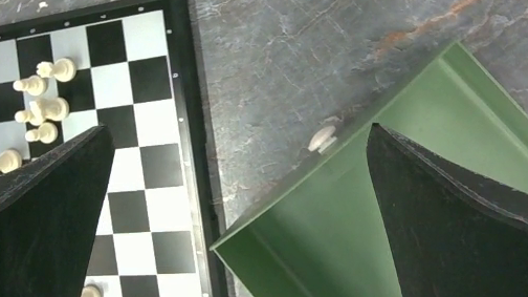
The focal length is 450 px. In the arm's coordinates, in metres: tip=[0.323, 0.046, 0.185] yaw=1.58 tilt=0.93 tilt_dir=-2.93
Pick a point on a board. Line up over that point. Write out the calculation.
Board: at (130, 92)
Spot straight below the gripper: (304, 112)
Offset right in the image ≈ -0.125 m
Offset up in the image ≈ 0.015 m
Image right, in the arm's axes = (cos(yaw), sin(yaw)) = (cos(1.58), sin(1.58)) = (-0.009, 1.000)
Image up, in the arm's axes = (-sin(yaw), cos(yaw)) = (-1.000, -0.009)
Move = offset right × image right + offset up × image up = -0.125 × (-0.009, 1.000) + 0.015 × (-1.000, -0.009) = (-0.014, -0.125) m
New position = tip + move = (0.323, 0.046) + (-0.014, -0.125) = (0.309, -0.079) m
Length of the move = √((-0.014)² + (-0.125)²) = 0.126 m
Lined up before the move (within 0.02 m)? 0.126 ≥ 0.02, so no
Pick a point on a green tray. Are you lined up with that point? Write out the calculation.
Green tray: at (303, 248)
Spot straight below the gripper: (304, 112)
Offset right in the image ≈ -0.003 m
Offset up in the image ≈ -0.095 m
Image right, in the arm's axes = (cos(yaw), sin(yaw)) = (cos(1.58), sin(1.58)) = (-0.009, 1.000)
Image up, in the arm's axes = (-sin(yaw), cos(yaw)) = (-1.000, -0.009)
Move = offset right × image right + offset up × image up = -0.003 × (-0.009, 1.000) + (-0.095) × (-1.000, -0.009) = (0.095, -0.002) m
New position = tip + move = (0.323, 0.046) + (0.095, -0.002) = (0.418, 0.044) m
Length of the move = √(0.095² + (-0.002)²) = 0.095 m
Lined up (within 0.02 m)? 0.095 ≥ 0.02, so no
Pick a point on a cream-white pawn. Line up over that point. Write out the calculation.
Cream-white pawn: at (50, 108)
Spot straight below the gripper: (304, 112)
Offset right in the image ≈ -0.188 m
Offset up in the image ≈ 0.004 m
Image right, in the arm's axes = (cos(yaw), sin(yaw)) = (cos(1.58), sin(1.58)) = (-0.009, 1.000)
Image up, in the arm's axes = (-sin(yaw), cos(yaw)) = (-1.000, -0.009)
Move = offset right × image right + offset up × image up = -0.188 × (-0.009, 1.000) + 0.004 × (-1.000, -0.009) = (-0.002, -0.188) m
New position = tip + move = (0.323, 0.046) + (-0.002, -0.188) = (0.321, -0.142) m
Length of the move = √((-0.002)² + (-0.188)²) = 0.188 m
Lined up before the move (within 0.02 m)? 0.188 ≥ 0.02, so no
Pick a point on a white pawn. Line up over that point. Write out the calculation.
White pawn: at (62, 69)
Spot straight below the gripper: (304, 112)
Offset right in the image ≈ -0.178 m
Offset up in the image ≈ 0.033 m
Image right, in the arm's axes = (cos(yaw), sin(yaw)) = (cos(1.58), sin(1.58)) = (-0.009, 1.000)
Image up, in the arm's axes = (-sin(yaw), cos(yaw)) = (-1.000, -0.009)
Move = offset right × image right + offset up × image up = -0.178 × (-0.009, 1.000) + 0.033 × (-1.000, -0.009) = (-0.031, -0.178) m
New position = tip + move = (0.323, 0.046) + (-0.031, -0.178) = (0.292, -0.132) m
Length of the move = √((-0.031)² + (-0.178)²) = 0.181 m
Lined up before the move (within 0.02 m)? 0.181 ≥ 0.02, so no
